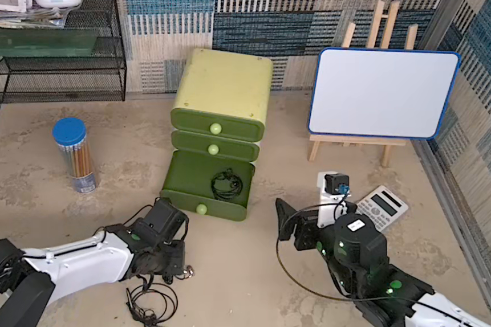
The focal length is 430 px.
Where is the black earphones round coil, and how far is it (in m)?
(225, 184), 1.033 m
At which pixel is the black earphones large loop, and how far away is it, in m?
(214, 180), 1.035 m
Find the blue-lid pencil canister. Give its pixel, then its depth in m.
(69, 134), 0.887 m
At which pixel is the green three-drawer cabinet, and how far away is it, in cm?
(218, 114), 89.5 cm
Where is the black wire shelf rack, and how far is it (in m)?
(82, 60), 1.168 m
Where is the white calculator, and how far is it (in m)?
(384, 208), 0.982 m
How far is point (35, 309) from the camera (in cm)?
45.7
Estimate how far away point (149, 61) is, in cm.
118.6
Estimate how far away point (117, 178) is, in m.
1.058
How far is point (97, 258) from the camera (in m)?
0.575
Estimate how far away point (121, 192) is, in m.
1.036
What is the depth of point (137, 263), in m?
0.659
